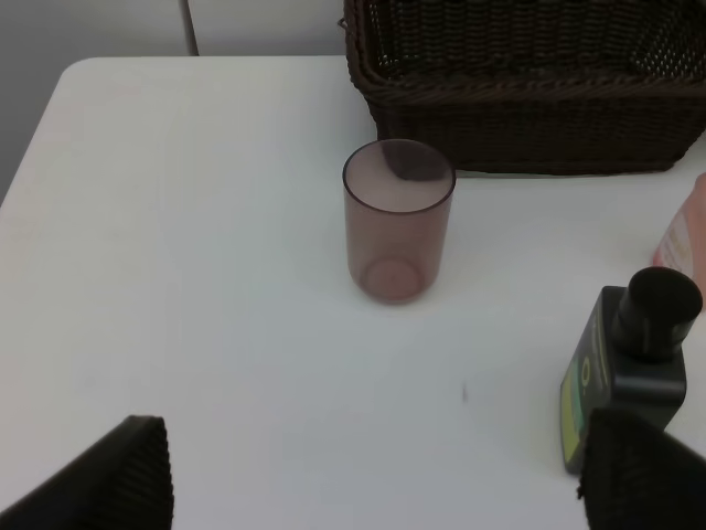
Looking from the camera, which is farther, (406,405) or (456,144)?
(456,144)

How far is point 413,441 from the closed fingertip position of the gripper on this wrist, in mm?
288

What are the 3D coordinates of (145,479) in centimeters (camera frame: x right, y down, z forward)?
(-3.5, 3.4, 11.0)

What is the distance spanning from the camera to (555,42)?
612 mm

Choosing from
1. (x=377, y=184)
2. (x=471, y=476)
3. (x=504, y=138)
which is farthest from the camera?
(x=504, y=138)

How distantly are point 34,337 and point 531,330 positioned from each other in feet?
1.088

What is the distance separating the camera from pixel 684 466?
95mm

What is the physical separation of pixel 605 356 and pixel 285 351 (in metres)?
0.205

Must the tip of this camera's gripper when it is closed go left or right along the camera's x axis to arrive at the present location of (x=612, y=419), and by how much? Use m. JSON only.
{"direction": "right", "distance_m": 0.038}

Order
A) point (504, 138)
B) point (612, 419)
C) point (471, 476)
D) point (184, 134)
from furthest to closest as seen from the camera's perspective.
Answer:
point (184, 134)
point (504, 138)
point (471, 476)
point (612, 419)

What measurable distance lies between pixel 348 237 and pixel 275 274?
70 mm

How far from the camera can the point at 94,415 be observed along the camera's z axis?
0.413 m

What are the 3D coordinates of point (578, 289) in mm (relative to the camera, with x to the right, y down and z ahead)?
(155, 14, 473)

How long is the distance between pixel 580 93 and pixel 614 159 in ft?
0.307

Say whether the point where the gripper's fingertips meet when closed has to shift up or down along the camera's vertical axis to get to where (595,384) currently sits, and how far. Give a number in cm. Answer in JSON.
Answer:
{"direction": "down", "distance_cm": 2.7}

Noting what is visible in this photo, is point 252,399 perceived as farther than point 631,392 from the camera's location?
Yes

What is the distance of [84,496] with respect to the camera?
91 millimetres

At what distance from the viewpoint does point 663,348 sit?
300 millimetres

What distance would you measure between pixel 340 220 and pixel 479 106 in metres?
0.133

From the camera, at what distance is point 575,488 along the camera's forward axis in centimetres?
38.3

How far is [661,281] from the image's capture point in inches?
12.01

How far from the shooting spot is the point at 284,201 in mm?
529

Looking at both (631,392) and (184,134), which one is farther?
(184,134)

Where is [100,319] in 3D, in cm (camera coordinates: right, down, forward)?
(-17.5, 3.4, 45.8)

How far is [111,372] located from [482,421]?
236mm

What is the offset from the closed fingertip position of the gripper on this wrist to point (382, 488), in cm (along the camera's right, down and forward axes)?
(1.0, 9.5, 25.9)

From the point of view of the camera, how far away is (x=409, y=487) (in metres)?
0.384
